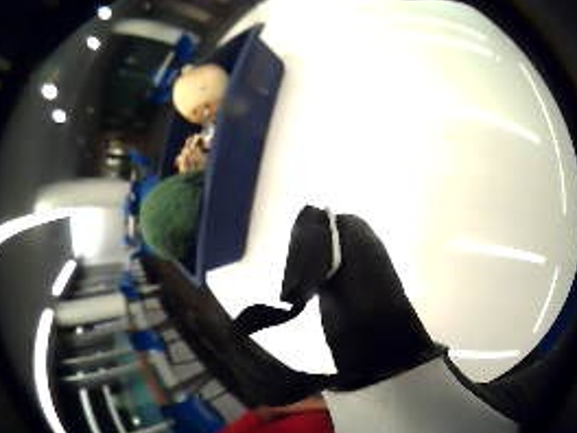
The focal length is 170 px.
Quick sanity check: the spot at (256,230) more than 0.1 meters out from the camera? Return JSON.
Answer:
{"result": true}
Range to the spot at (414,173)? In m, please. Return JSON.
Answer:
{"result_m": 0.158}
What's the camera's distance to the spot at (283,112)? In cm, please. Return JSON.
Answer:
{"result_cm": 24.1}
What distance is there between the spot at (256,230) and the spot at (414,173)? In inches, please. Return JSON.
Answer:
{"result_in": 9.2}
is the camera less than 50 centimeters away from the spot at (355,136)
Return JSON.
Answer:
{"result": true}
